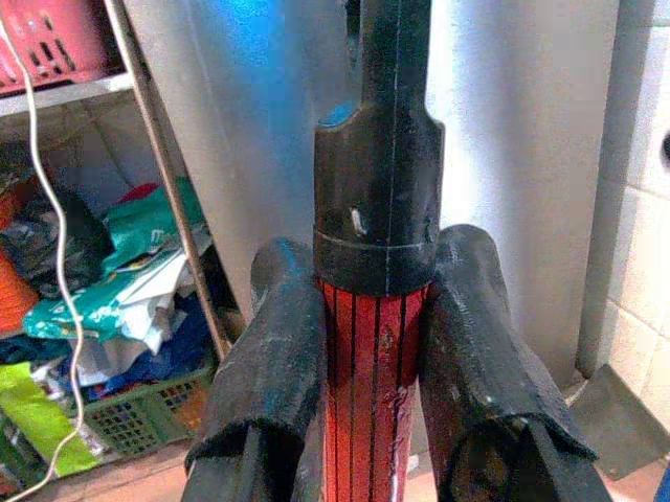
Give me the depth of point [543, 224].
25.4 inches
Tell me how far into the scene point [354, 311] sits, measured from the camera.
3.0 inches
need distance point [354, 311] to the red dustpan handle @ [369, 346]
0.3 inches
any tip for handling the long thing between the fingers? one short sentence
Keep a firm grip on both sides of the shaft and move it slowly so it doesn't twist or swing into things nearby.
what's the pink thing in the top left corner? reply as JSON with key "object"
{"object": "plastic basket"}
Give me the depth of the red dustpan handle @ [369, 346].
3.1 inches
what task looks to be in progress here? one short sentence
The gripper is grasping a red and black striped handle, likely to pick it up or move it.
